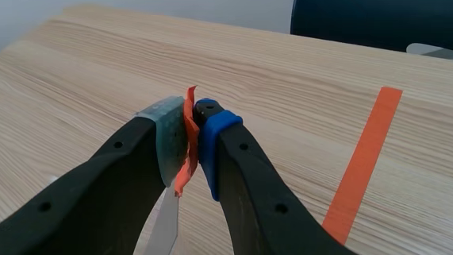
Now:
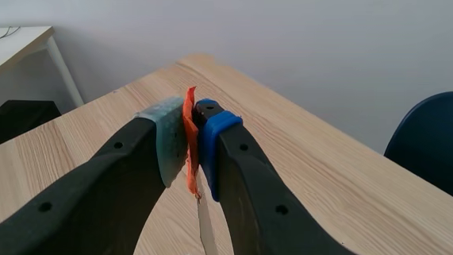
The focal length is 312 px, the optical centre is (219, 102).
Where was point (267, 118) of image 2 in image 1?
[157, 40]
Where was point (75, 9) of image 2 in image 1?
out of view
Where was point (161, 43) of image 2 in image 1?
[41, 19]
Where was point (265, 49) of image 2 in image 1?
out of view
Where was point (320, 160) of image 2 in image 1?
[219, 59]
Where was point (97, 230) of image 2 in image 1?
on the gripper
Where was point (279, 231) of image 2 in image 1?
on the gripper
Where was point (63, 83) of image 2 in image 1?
out of view
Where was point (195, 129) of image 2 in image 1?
on the gripper
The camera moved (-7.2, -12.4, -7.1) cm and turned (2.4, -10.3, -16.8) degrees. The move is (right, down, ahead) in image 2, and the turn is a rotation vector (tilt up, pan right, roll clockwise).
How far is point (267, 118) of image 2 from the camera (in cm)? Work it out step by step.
Same point in image 1: (157, 40)
Lens distortion: small
Without the rotation = (157, 40) rotated by (-2.4, 10.3, 16.8) degrees = (231, 47)
Parallax in y = 47 - 118 = -71 px
Pixels from centre = 47 - 102 = -55 px
Depth = (focal length * move down - pixels from centre * move ahead) / parallax = (312 * (-12.4) - (-55) * (-7.1)) / (-71) = (-3868.8 - 390.5) / (-71) = -4259.3 / (-71) = 60.0 cm
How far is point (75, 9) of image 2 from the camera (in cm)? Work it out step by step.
Same point in image 1: out of view, so can't triangulate
Estimated depth ~ 108.3 cm
